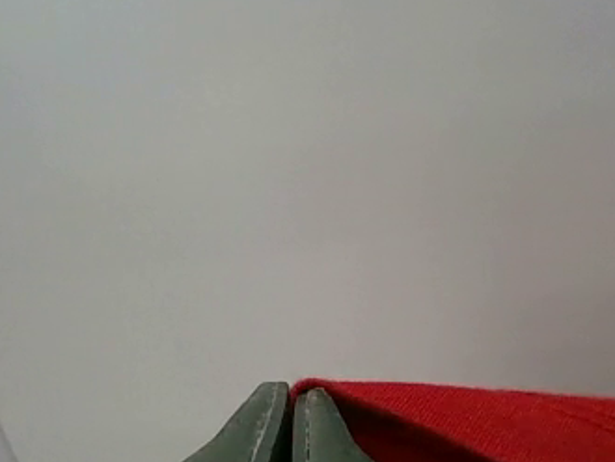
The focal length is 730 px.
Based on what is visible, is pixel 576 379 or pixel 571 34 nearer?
pixel 571 34

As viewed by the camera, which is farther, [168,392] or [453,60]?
[168,392]

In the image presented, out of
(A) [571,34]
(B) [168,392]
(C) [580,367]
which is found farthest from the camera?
(B) [168,392]

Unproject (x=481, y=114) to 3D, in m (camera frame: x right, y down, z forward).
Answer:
(0.084, -0.055, 0.357)

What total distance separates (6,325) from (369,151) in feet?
0.806

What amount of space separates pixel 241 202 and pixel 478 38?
0.468ft

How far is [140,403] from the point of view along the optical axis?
0.448 m

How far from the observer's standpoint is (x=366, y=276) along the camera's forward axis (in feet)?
1.295

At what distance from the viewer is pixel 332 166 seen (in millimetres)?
377

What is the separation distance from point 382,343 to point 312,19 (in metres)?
0.175

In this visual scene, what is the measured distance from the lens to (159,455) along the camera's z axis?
46.1 cm

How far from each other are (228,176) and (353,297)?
0.307 feet

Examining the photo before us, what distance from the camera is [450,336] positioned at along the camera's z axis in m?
0.399

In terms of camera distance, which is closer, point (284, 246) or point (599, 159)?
point (599, 159)

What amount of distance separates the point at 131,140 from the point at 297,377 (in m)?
0.162

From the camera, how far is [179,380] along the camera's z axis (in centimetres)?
43.8

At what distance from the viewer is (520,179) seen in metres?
0.365

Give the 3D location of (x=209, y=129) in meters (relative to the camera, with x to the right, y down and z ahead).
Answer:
(-0.050, -0.051, 0.380)

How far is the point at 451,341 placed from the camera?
40.0cm

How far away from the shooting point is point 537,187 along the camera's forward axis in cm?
36.4

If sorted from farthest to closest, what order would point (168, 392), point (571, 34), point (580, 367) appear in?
point (168, 392) → point (580, 367) → point (571, 34)

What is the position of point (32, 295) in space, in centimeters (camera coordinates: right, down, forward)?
(-16.3, 3.8, 43.2)
